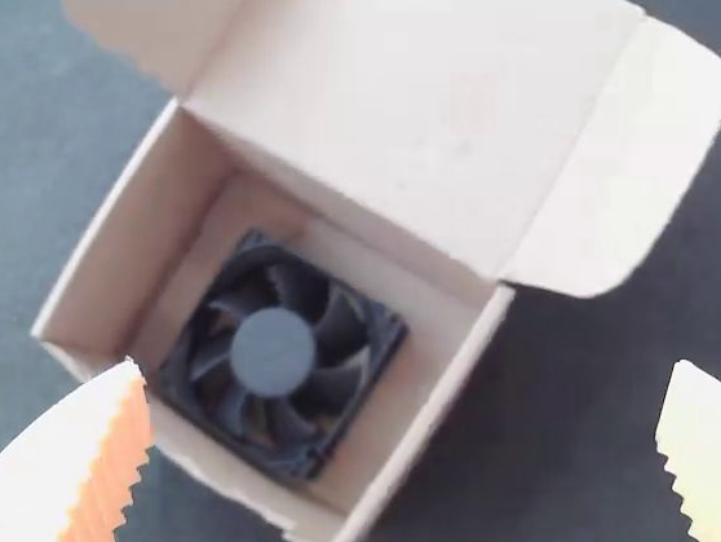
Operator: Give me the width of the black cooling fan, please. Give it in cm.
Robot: I'd estimate 9.4 cm.
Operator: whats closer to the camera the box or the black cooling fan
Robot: The box is closer to the camera.
